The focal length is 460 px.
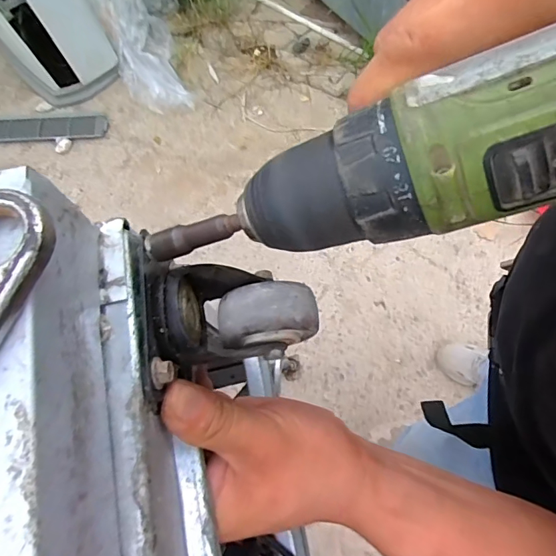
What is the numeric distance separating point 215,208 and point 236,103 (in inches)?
14.99

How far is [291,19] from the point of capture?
1601 mm

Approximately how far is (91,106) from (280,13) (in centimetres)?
74.8

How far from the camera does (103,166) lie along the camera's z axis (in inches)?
59.19

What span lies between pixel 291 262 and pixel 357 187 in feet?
4.019

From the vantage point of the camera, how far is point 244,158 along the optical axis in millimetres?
1537

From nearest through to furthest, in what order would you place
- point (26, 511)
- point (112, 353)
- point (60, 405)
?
point (26, 511) → point (60, 405) → point (112, 353)

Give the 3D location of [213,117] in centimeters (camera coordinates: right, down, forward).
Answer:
(-21.9, -54.7, 154.8)

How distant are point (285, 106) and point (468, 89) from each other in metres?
1.520

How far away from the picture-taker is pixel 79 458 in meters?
0.144

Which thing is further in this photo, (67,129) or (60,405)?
(67,129)

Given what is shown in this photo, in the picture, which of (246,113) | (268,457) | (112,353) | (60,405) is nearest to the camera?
(60,405)

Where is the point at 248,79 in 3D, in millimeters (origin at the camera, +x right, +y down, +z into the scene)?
(-102, -700, 1580)

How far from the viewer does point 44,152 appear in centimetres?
155.0

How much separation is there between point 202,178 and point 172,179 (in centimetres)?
9.5

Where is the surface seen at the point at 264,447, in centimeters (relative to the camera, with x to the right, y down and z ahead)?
(-0.6, 7.7, 21.6)

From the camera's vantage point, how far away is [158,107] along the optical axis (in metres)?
1.567

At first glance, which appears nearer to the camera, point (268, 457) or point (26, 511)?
point (26, 511)

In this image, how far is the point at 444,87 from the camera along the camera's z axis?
0.427 ft

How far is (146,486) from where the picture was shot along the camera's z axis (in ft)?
0.547

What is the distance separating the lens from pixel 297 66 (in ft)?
5.141

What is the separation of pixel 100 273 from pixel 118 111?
5.156 feet
